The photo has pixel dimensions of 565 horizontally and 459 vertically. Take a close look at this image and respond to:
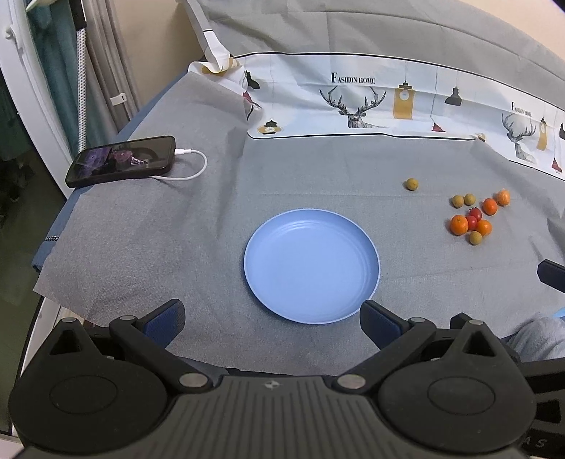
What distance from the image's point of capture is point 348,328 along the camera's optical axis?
346 mm

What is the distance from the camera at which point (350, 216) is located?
480 millimetres

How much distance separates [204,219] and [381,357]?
0.350 m

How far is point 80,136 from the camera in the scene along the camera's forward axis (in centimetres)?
55.3

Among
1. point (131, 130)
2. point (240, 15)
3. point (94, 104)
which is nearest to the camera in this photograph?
point (131, 130)

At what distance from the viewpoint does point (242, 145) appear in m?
0.562

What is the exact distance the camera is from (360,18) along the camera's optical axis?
20.69 inches

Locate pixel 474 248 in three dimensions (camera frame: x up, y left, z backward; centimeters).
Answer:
(-3.4, -37.2, -42.5)

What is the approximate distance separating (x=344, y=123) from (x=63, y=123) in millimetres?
934

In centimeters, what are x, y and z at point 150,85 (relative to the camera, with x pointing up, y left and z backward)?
(57.9, 52.1, -87.1)

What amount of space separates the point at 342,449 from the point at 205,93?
53.9 centimetres

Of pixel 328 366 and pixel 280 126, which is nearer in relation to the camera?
pixel 328 366

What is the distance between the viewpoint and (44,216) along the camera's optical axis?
0.768 meters

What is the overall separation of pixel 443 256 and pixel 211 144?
1.481 ft

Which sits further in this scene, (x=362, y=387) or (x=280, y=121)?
(x=280, y=121)

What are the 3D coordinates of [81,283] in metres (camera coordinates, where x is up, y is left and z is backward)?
(-0.054, 0.204, -0.213)

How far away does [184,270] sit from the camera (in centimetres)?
30.8

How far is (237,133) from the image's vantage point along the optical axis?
0.511 m

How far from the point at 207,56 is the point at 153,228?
0.455 meters

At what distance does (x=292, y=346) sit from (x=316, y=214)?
0.220 meters

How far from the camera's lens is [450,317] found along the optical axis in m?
0.346

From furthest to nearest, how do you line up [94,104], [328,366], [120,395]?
[94,104] > [328,366] > [120,395]
